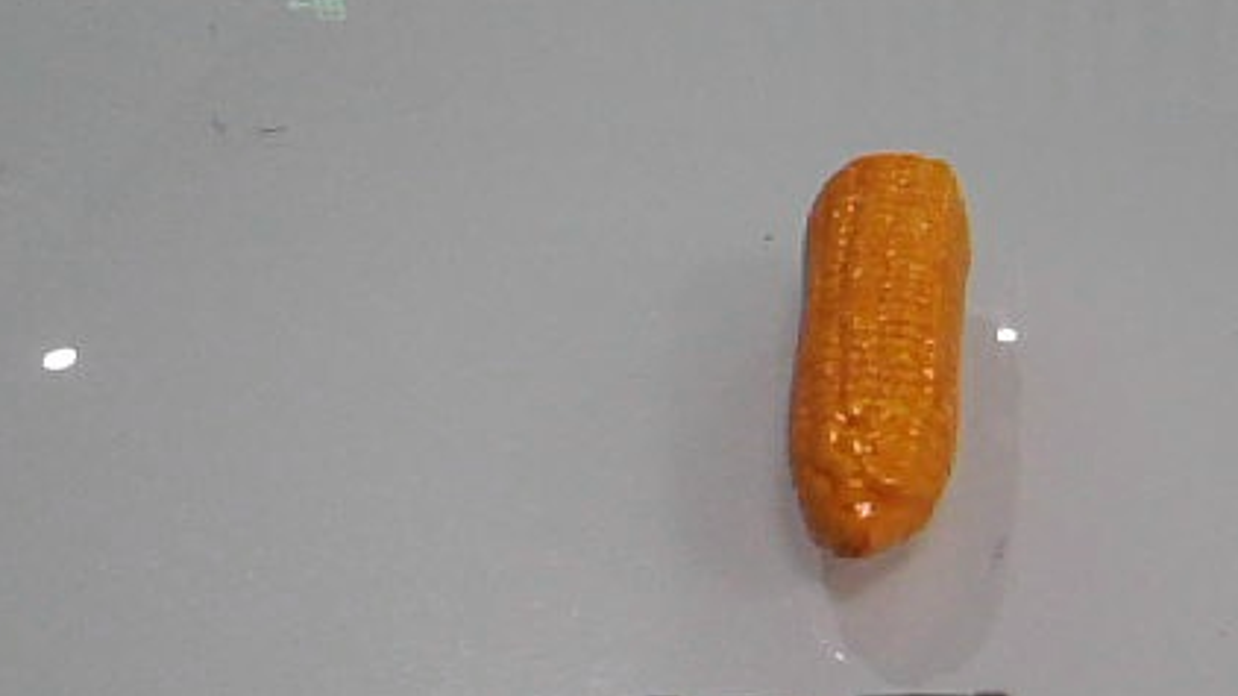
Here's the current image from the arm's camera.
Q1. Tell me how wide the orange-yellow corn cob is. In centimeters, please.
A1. 3.9

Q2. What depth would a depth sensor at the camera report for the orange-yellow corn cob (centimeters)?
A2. 32.7

